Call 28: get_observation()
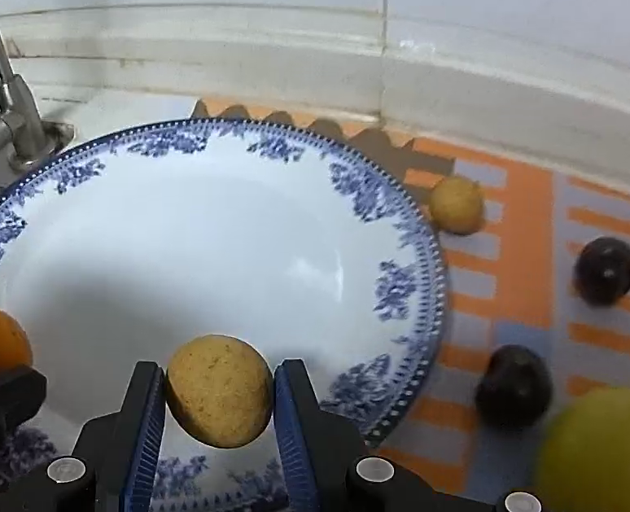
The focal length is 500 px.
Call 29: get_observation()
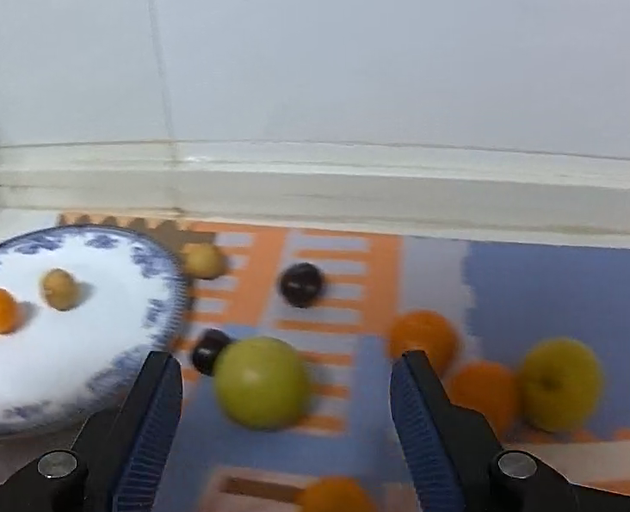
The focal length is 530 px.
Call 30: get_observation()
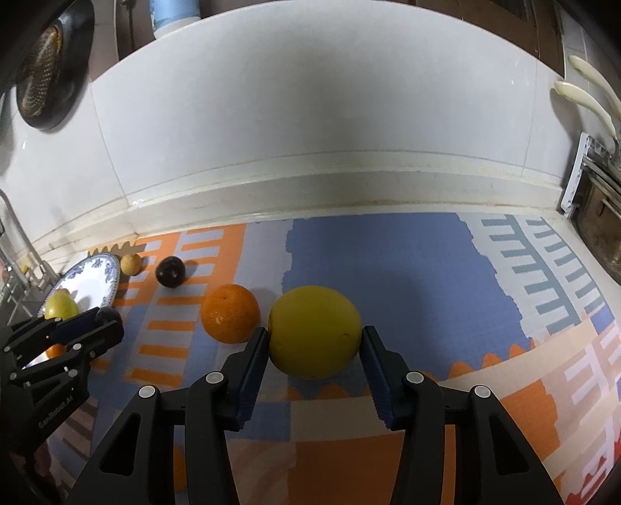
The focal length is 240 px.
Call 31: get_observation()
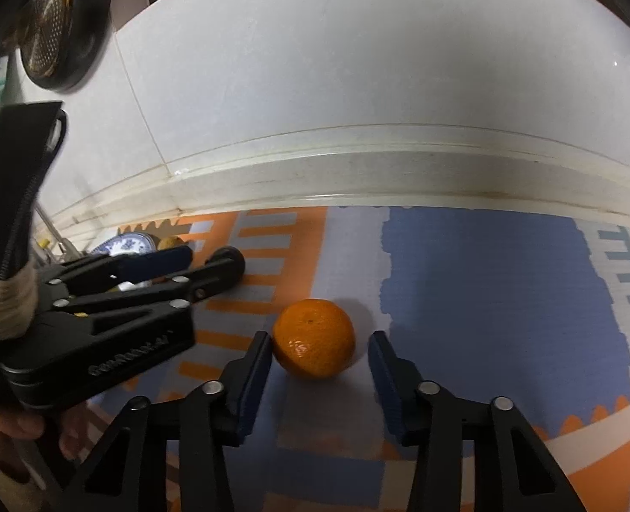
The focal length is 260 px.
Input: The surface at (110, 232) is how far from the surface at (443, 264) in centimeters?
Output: 43.3 centimeters
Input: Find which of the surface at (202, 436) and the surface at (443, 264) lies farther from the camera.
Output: the surface at (443, 264)
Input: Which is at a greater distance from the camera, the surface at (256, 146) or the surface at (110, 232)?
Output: the surface at (110, 232)
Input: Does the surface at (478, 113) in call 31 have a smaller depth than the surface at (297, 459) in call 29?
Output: yes
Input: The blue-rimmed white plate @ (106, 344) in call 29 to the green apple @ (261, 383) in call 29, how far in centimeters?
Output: 12.2 centimeters
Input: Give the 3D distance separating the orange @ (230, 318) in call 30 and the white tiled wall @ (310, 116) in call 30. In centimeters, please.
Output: 20.4 centimeters
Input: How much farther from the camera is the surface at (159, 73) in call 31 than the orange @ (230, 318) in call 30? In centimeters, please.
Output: 4.1 centimeters
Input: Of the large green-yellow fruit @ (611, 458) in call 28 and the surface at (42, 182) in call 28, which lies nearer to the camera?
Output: the large green-yellow fruit @ (611, 458) in call 28
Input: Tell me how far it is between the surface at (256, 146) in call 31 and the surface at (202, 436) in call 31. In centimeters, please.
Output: 23.6 centimeters
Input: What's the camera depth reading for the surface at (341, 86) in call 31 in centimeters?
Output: 18.0 centimeters
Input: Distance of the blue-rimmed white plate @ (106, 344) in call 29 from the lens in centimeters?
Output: 31.2 centimeters
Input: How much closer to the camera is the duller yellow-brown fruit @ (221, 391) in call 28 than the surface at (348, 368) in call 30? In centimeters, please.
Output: 2.9 centimeters
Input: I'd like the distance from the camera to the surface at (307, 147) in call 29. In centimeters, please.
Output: 41.4 centimeters
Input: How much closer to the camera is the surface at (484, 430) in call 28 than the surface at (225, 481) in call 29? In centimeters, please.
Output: 8.5 centimeters
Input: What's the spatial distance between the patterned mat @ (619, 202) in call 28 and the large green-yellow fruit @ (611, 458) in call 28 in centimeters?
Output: 16.9 centimeters
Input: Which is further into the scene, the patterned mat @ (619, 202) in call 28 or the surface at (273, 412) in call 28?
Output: the patterned mat @ (619, 202) in call 28
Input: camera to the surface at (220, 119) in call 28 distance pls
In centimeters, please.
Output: 26.6 centimeters
